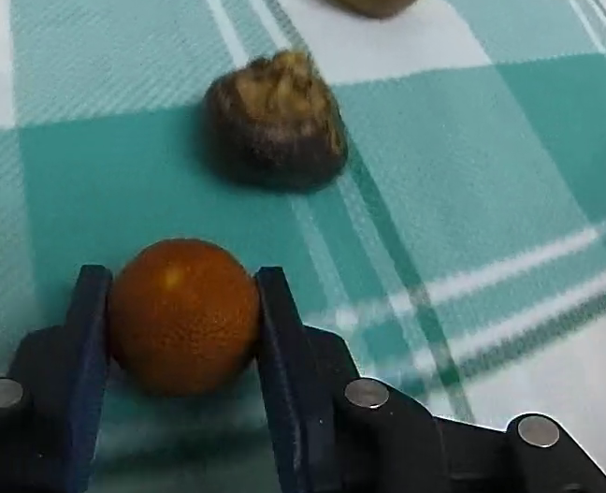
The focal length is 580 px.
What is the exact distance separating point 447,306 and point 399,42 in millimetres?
100

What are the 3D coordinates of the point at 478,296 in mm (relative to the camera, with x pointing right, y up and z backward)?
(49, -15, -158)

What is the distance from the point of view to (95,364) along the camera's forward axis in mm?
91

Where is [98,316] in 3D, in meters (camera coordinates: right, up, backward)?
(-0.035, -0.013, -0.097)

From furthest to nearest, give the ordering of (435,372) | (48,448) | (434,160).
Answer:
(434,160)
(435,372)
(48,448)

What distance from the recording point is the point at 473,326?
6.02 inches

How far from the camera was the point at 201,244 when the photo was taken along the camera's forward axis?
0.361 ft

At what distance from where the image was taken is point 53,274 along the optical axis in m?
0.13

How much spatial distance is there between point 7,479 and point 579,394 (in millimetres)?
145

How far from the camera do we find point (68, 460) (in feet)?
0.23

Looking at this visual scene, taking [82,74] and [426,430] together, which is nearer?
[426,430]

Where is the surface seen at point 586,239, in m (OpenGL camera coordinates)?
(0.095, -0.002, -0.177)

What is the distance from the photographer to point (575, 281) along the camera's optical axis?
0.17m

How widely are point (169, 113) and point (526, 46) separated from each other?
152 millimetres

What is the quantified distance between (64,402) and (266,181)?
89 mm

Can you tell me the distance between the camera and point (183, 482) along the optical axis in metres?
0.12

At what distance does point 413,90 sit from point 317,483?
148 mm

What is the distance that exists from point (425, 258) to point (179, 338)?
3.21 inches

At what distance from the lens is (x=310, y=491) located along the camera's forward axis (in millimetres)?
71

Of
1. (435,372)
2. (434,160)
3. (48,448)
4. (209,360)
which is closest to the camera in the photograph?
(48,448)

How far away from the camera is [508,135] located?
19.0 cm

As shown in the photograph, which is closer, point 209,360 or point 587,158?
point 209,360

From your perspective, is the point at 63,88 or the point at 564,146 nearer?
the point at 63,88
